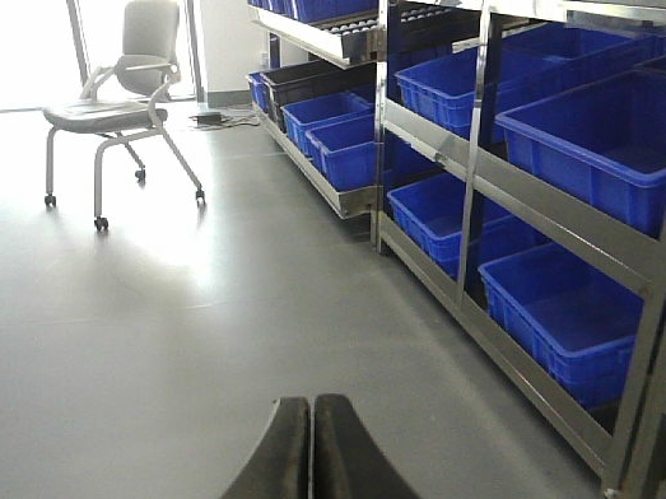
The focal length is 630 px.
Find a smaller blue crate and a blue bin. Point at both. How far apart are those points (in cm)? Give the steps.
Smaller blue crate: at (338, 105), depth: about 304.1 cm
Blue bin: at (604, 140), depth: about 144.2 cm
Gap in the image plane: about 75.2 cm
Depth gap = 304.1 - 144.2 = 159.9 cm
Straight-line distance = sqrt(gap in the image plane^2 + depth gap^2) = sqrt(75.2^2 + 159.9^2) = 176.7 cm
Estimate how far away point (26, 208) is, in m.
2.956
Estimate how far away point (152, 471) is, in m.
1.403
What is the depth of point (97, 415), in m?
1.595
